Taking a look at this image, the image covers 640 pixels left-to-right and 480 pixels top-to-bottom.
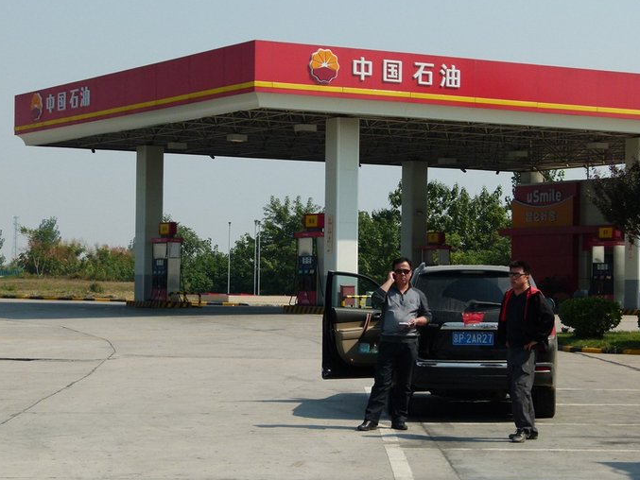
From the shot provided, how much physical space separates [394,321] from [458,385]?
1016 mm

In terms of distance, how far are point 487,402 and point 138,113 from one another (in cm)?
2634

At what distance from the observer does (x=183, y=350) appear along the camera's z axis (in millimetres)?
23526

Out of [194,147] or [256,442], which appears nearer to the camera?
[256,442]

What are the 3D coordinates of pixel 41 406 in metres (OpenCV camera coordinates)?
(-3.23, 1.93, 13.79)

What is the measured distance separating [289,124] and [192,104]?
199 inches

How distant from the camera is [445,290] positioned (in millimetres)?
13012

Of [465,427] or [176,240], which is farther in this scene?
[176,240]

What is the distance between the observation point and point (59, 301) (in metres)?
50.8

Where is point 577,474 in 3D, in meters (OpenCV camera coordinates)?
(2.03, 1.86, 9.40)

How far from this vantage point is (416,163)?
5262cm

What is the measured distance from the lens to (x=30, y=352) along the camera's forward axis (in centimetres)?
2200

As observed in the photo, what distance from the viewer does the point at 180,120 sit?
38.1 metres

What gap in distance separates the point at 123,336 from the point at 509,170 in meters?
33.2

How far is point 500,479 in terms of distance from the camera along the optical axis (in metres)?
9.17

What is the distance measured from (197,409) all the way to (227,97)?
2249cm

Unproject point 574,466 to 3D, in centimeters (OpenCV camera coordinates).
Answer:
(211, 188, 983)

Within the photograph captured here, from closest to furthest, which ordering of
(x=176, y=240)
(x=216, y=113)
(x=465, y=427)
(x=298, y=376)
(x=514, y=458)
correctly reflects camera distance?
(x=514, y=458), (x=465, y=427), (x=298, y=376), (x=216, y=113), (x=176, y=240)

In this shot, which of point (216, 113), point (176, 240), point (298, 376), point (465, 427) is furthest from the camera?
point (176, 240)

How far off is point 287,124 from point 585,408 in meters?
28.0

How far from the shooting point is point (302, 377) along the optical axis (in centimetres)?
1808

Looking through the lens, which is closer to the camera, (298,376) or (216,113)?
(298,376)

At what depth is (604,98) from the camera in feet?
128
